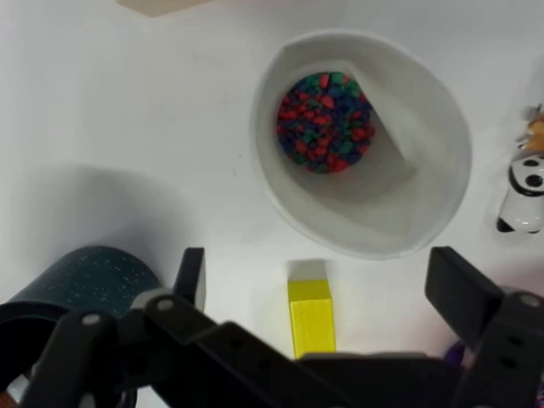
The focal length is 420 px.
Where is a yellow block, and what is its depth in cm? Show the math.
Position in the image: (313, 323)
Opposite edges: (291, 319), (332, 315)
Size in pixels = √((332 - 291)² + (319 - 315)²) = 41 px
Physical size ≈ 2.8 cm
Depth = focal length × physical size / size in pixels = 420 × 2.8 / 41 = 28.7 cm
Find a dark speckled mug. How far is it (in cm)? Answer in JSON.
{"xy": [96, 277], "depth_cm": 26.3}
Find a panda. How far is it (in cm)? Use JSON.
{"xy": [526, 193], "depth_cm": 25.3}
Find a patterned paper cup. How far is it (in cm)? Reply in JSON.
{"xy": [433, 148], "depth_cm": 19.2}
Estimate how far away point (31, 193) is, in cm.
29.7
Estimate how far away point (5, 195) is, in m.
0.30
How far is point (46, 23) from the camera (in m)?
0.26
